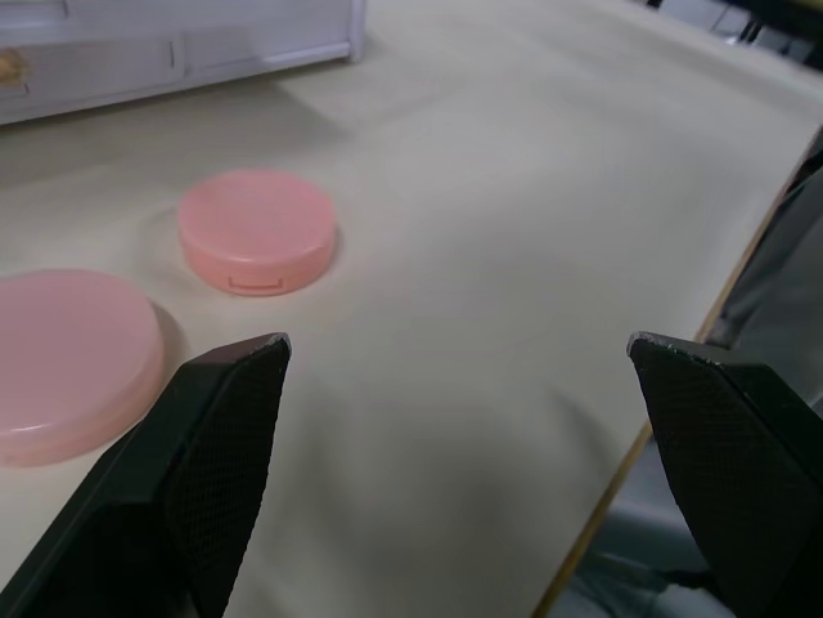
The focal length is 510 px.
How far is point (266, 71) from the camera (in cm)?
26.9
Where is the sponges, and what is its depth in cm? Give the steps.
Location: (257, 231)
Opposite edges: (179, 233), (337, 233)
Apparent span = 337 - 179 = 158 px
Real span: about 5.3 cm
Depth = focal length * real span / apparent span = 510 * 5.3 / 158 = 17.1 cm
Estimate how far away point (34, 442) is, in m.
0.11
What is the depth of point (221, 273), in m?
0.16
